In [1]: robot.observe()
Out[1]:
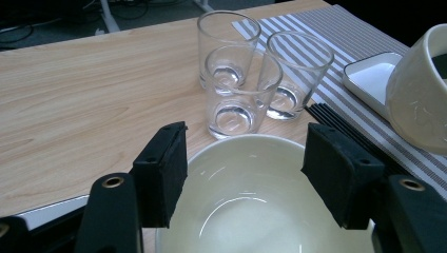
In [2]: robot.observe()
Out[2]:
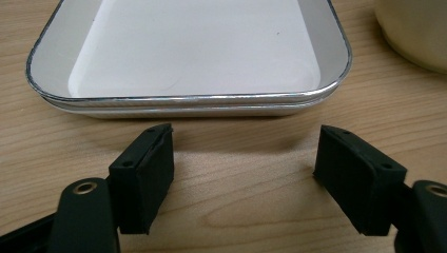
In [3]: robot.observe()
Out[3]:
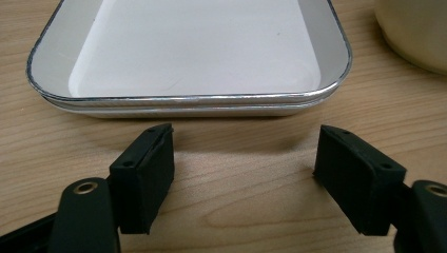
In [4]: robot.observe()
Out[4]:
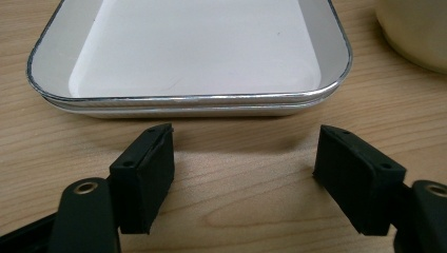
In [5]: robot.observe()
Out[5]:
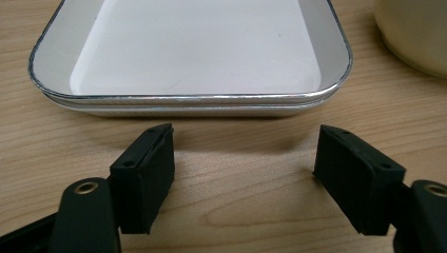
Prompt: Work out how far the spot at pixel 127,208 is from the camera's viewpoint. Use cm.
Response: 6.5

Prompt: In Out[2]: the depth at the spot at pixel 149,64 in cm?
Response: 13.3

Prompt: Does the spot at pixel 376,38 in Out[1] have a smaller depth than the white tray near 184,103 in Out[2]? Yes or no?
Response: No

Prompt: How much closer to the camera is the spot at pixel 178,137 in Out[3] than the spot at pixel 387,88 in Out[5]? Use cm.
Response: 2.0

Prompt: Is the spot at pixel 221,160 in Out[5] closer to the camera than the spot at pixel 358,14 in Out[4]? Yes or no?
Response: Yes

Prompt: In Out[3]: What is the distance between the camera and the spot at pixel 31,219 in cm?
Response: 9.3

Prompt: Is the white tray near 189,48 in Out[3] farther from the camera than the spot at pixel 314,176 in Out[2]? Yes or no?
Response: Yes

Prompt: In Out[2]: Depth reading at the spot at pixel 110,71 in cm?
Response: 13.1

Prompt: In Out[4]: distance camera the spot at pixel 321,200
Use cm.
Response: 9.8

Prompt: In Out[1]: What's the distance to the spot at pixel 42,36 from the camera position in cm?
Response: 136.6

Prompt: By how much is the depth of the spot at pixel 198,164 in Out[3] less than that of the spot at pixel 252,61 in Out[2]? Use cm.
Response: 2.7

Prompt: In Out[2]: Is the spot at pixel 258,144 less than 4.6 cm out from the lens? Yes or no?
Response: No

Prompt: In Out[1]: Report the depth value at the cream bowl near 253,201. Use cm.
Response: 18.0

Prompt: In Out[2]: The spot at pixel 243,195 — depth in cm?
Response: 9.9

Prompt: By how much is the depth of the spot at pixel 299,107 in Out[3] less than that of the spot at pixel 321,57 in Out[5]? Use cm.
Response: 3.2

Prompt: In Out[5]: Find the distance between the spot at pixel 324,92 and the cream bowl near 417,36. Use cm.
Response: 7.8

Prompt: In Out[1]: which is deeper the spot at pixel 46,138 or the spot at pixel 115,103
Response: spot at pixel 115,103

